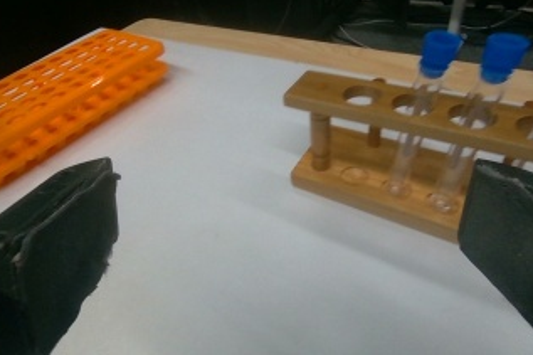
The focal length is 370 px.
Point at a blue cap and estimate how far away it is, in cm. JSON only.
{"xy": [506, 46], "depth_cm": 16.3}
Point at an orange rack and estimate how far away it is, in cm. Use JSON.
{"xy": [26, 115], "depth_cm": 34.5}
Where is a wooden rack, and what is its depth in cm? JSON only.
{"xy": [340, 172], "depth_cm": 27.2}
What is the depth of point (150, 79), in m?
0.430
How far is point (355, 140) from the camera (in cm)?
29.6
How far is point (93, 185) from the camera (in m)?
0.075
